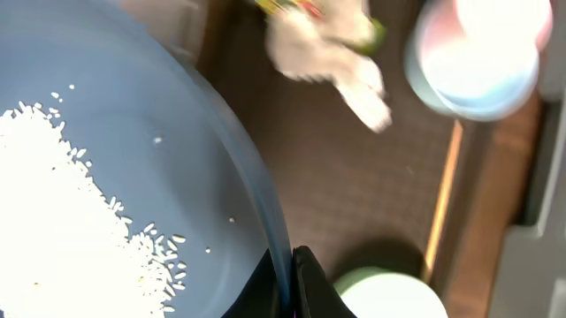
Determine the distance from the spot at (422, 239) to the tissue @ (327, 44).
8.6 in
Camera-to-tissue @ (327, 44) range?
10.2 in
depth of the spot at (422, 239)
11.8 in
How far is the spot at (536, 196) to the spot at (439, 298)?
5.8 in
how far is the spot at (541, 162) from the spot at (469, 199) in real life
3.4 in
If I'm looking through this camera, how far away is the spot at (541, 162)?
11.9 in
